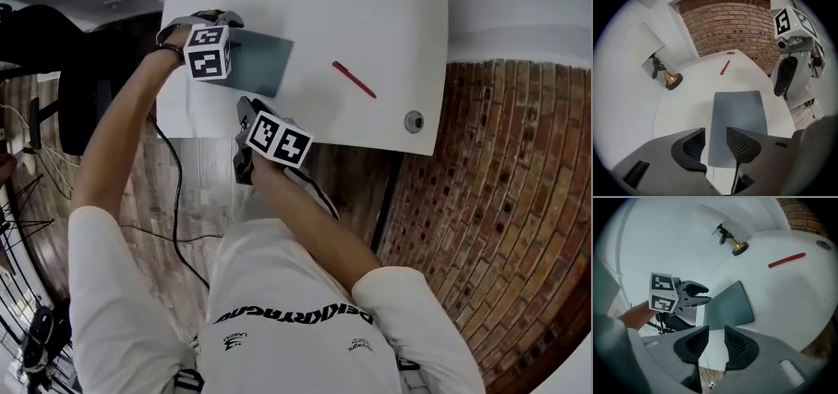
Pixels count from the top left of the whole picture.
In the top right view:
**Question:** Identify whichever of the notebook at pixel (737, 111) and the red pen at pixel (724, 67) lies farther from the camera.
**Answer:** red pen

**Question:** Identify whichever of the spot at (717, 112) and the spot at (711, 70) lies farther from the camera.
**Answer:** spot at (711, 70)

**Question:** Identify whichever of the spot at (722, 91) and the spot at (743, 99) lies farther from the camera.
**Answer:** spot at (722, 91)

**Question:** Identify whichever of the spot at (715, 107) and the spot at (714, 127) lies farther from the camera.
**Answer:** spot at (715, 107)

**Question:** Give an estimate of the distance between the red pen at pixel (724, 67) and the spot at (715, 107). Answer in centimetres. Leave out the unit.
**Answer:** 22.0

